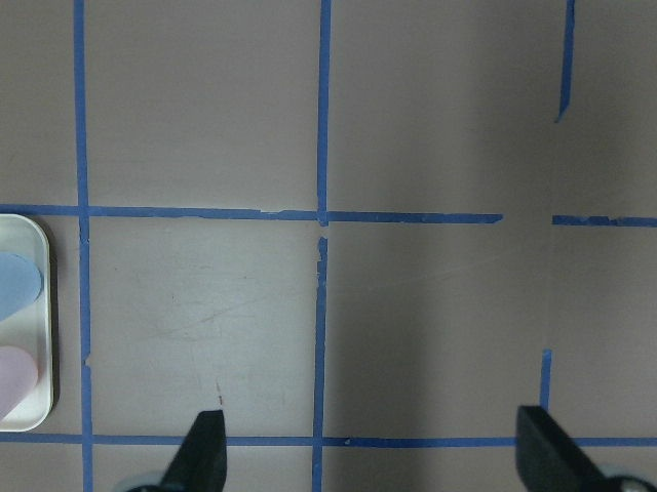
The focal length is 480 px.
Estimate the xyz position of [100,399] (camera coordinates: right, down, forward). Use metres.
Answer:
(-0.242, 0.158, 0.497)

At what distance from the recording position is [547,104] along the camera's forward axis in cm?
48.1

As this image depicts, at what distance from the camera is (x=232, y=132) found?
47.5 centimetres

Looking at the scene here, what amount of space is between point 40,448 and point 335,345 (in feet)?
1.08

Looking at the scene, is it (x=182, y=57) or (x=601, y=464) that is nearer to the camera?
(x=182, y=57)

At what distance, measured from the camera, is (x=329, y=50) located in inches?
18.52

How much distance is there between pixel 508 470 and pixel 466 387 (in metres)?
0.11

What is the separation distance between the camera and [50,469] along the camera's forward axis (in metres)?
0.50

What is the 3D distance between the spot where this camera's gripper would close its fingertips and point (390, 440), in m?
0.38

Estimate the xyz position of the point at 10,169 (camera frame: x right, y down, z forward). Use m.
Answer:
(-0.319, -0.078, 0.473)

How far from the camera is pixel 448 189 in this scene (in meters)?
0.49

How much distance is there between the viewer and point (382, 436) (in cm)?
50.8

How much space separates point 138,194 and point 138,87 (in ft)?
0.34

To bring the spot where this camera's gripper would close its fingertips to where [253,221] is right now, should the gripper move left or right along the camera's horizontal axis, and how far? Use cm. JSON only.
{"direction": "left", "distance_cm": 9.2}

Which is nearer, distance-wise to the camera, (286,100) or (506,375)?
(286,100)

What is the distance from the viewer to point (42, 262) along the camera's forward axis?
1.560ft

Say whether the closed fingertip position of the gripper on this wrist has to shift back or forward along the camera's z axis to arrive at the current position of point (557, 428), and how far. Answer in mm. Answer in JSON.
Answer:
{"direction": "back", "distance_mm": 32}

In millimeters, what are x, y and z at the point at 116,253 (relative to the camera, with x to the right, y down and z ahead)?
(-218, 6, 483)

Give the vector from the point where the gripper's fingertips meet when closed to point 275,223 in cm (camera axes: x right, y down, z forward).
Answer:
(-6.9, -8.2, 32.5)

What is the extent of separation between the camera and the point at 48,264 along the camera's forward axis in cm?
47.4

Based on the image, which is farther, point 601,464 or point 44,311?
point 601,464

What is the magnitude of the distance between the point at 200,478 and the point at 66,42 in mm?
486

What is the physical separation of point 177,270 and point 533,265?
1.207ft

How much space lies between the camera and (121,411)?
49.9 centimetres

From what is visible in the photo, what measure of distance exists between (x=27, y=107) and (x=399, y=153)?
0.37 m
